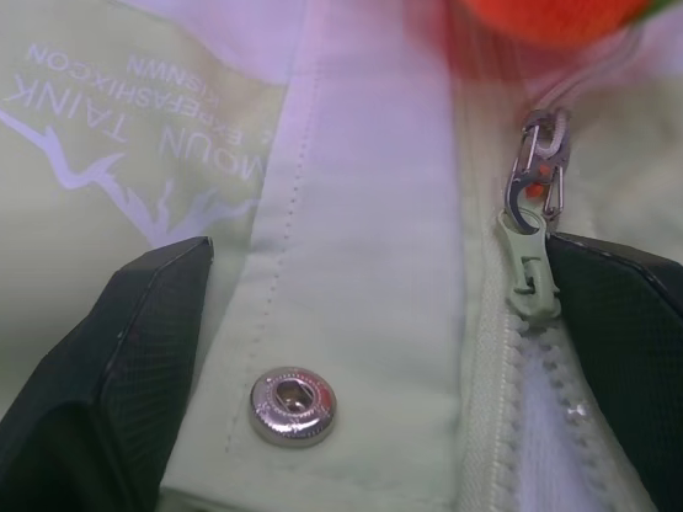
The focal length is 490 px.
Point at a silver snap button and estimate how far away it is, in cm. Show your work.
Position in the image: (292, 401)
Edges: (250, 406), (335, 406)
Span in pixels = 335 - 250 = 85 px
Actual span ≈ 1.4 cm
Depth = focal length * actual span / span in pixels = 490 * 1.4 / 85 = 8.1 cm
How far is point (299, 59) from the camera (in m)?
0.134
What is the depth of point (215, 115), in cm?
11.7
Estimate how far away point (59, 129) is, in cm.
10.0
